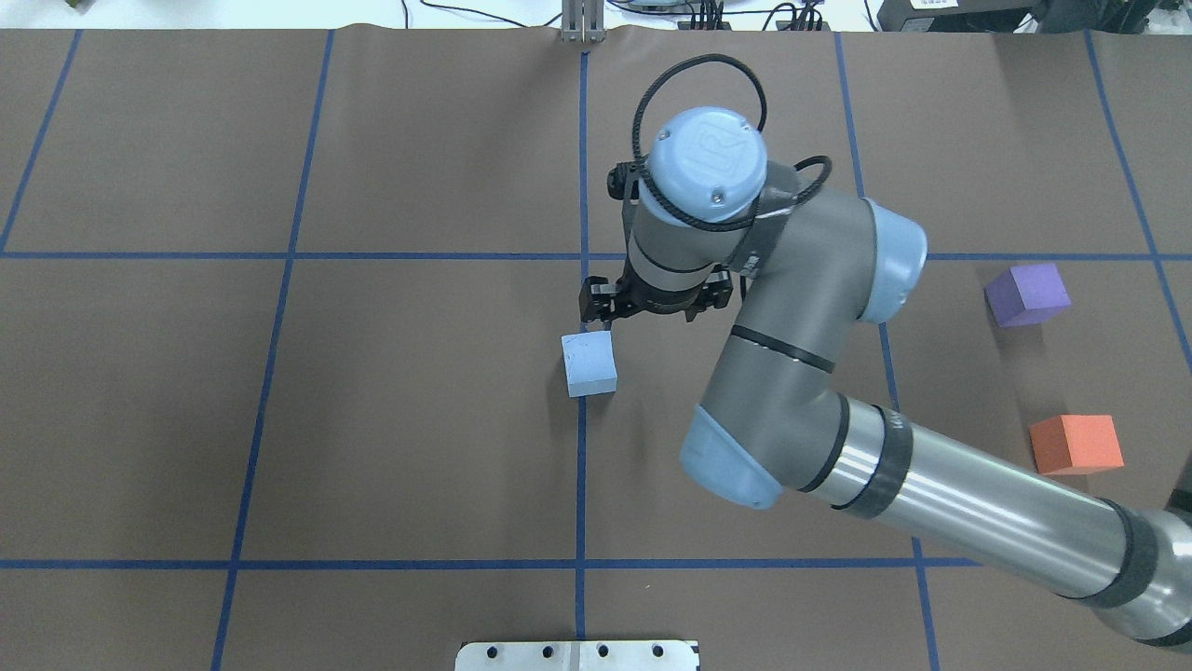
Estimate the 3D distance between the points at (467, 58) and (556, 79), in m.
0.145
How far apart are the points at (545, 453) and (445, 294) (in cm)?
25.9
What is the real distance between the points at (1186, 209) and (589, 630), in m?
1.016
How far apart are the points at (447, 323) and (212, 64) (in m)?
0.592
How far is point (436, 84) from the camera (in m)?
1.001
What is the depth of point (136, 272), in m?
0.885
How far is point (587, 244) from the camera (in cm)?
90.4
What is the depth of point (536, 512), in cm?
78.2
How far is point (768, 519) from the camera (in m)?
0.782
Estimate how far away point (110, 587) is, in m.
0.739
